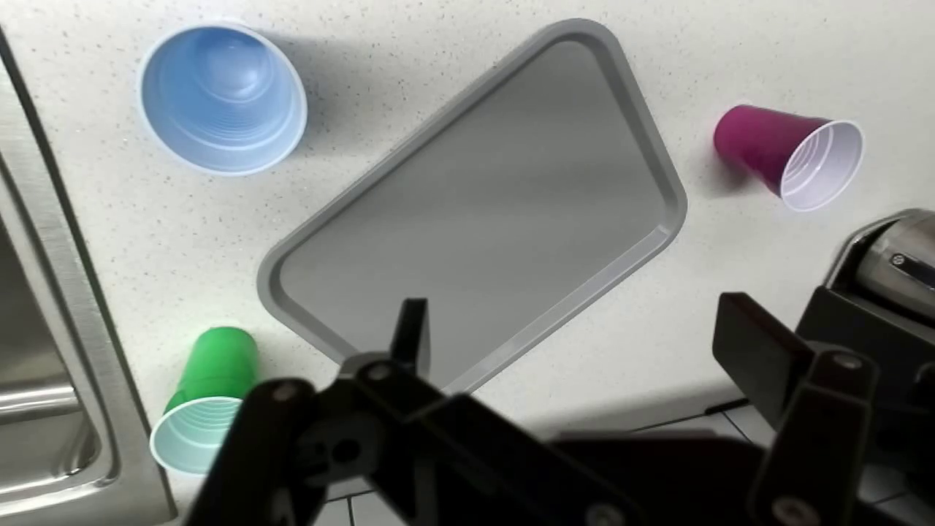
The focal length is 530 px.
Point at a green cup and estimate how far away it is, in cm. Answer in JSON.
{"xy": [219, 377], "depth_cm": 45.2}
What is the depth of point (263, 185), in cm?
46.8
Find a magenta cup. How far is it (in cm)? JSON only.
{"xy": [813, 159], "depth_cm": 54.6}
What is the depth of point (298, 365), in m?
0.577
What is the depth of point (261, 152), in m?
0.358
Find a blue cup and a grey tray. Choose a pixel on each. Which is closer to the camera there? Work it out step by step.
Blue cup: pixel (222, 92), depth ≈ 41.8 cm
Grey tray: pixel (521, 205), depth ≈ 55.7 cm
Comparison: 41.8 < 55.7
Closer: blue cup
